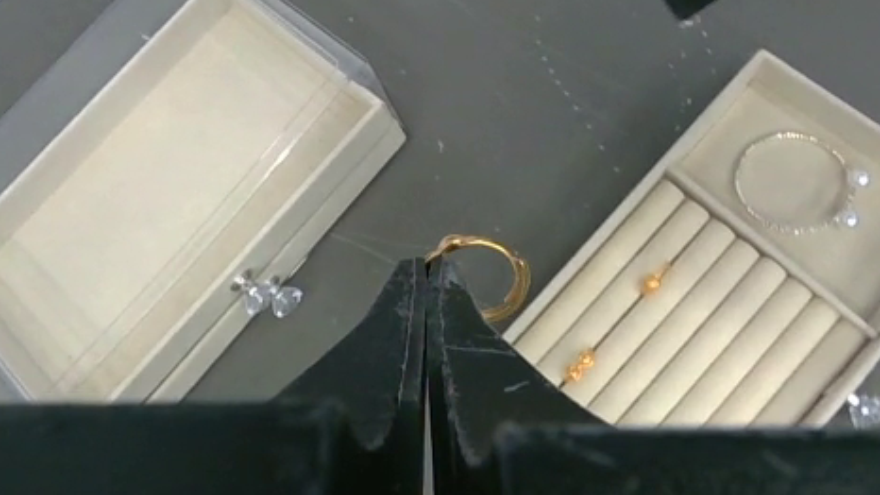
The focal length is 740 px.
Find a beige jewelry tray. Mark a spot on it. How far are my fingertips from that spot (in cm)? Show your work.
Where the fingertips would meet: pixel (428, 277), depth ≈ 14.9 cm
Beige jewelry tray: pixel (763, 324), depth ≈ 36.1 cm
Forward = object depth − fingertip depth = 36.1 − 14.9 = 21.2 cm
Right of the fingertips ≈ 16.6 cm
Down from the fingertips ≈ 5.0 cm
Total distance = √(forward² + right² + down²) = √(21.2² + 16.6² + 5.0²) = 27.4 cm
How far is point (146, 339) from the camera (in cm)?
38.2
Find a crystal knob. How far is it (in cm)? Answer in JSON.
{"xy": [259, 295], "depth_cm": 36.7}
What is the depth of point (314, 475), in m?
0.035
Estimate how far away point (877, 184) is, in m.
0.379
